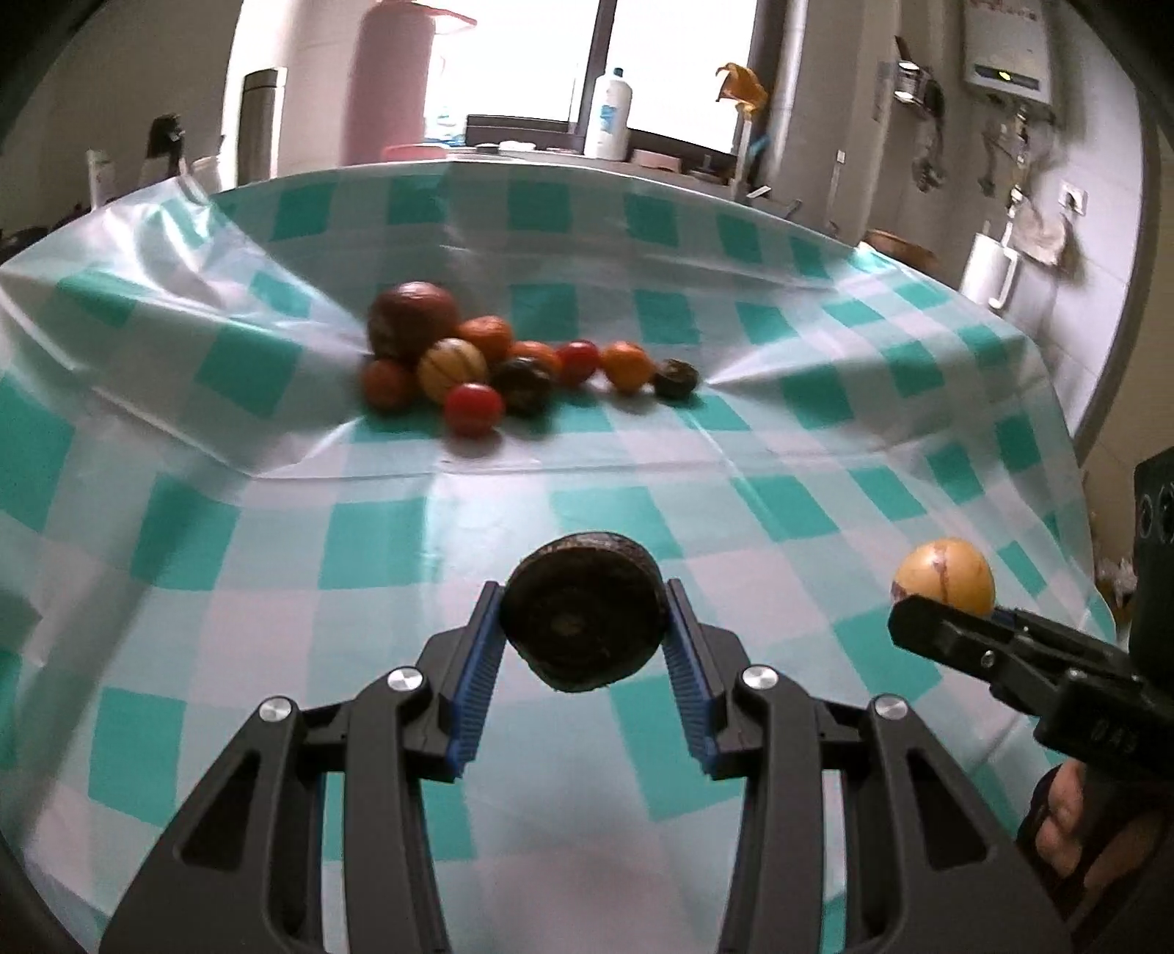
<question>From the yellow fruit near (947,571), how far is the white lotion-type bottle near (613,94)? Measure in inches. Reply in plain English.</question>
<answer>Straight-line distance, the yellow fruit near (947,571) to the white lotion-type bottle near (613,94): 43.1in.</answer>
